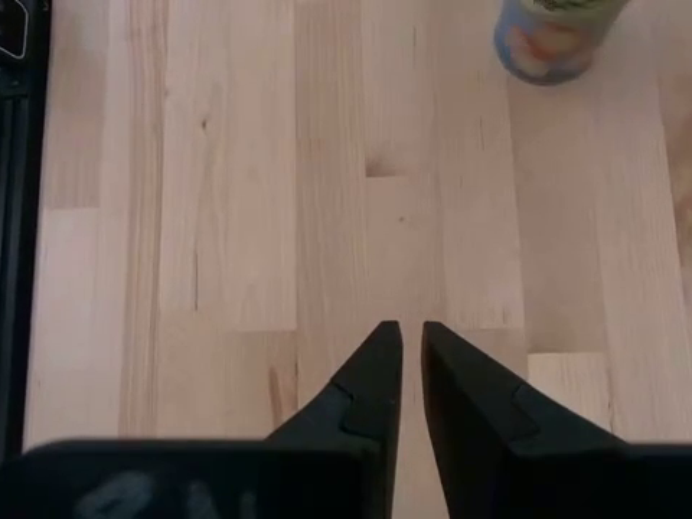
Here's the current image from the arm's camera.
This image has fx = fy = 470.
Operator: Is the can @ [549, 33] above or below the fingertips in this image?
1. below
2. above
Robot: 2
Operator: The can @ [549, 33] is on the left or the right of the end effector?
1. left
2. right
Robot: 2
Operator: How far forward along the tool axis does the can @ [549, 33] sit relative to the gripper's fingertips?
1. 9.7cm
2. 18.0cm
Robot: 2
